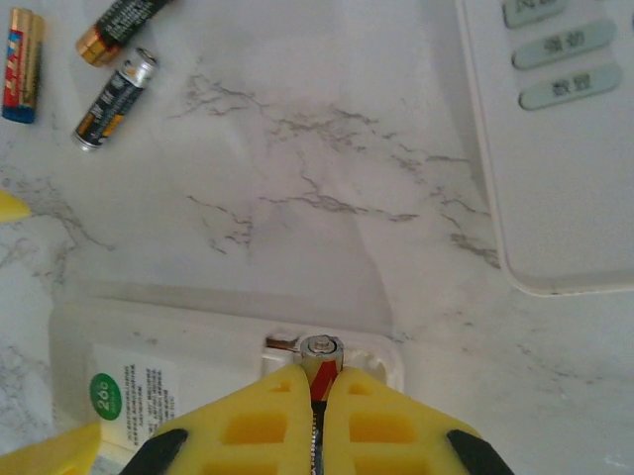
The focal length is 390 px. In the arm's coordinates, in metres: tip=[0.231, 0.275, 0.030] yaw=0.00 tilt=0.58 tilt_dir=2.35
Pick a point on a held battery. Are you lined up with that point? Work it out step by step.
Held battery: at (322, 369)
Going straight down, the gripper lands at: (342, 370)
Error right in the image ~ 0.004 m
Error up in the image ~ 0.008 m
Image right, in the arm's axes = (cos(yaw), sin(yaw)) = (cos(0.00), sin(0.00)) = (1.000, 0.000)
Image up, in the arm's axes = (-sin(yaw), cos(yaw)) = (0.000, 1.000)
Move = error right * image right + error up * image up = 0.004 * (1.000, 0.000) + 0.008 * (0.000, 1.000) = (0.004, 0.008) m
Target = tip + move = (0.231, 0.275) + (0.004, 0.008) = (0.235, 0.283) m
Distance to move = sqrt(0.004**2 + 0.008**2) = 0.009 m
Lined up (within 0.02 m)? 0.009 < 0.02, so yes
